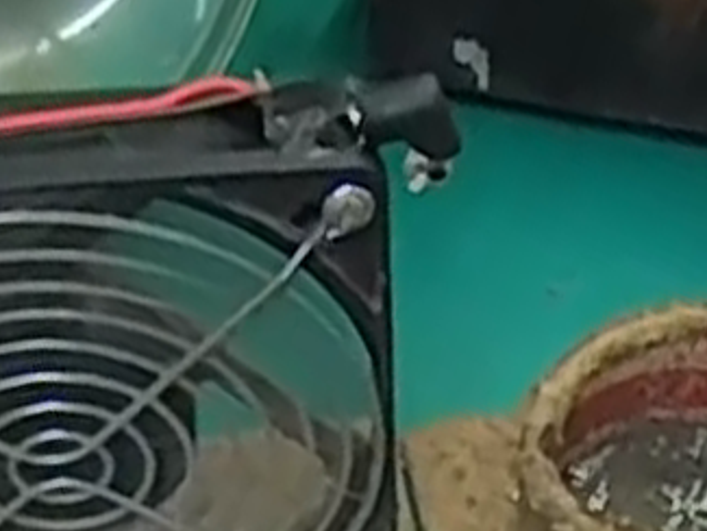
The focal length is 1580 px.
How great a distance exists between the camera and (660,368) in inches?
14.03

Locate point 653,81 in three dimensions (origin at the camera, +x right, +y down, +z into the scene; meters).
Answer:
(0.087, -0.053, 0.454)

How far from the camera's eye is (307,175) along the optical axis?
10.06 inches

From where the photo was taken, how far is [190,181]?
25.5 centimetres

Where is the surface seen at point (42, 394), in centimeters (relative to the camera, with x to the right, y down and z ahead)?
(-5.2, 2.2, 27.6)

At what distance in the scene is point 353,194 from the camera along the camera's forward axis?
0.837 feet

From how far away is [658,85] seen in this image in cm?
45.5

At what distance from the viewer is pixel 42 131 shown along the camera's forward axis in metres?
0.26

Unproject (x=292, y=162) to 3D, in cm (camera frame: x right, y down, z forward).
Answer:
(-0.9, -1.6, 25.5)

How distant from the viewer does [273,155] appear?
10.07 inches

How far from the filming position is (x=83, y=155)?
0.846ft

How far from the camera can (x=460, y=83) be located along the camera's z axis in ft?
1.57
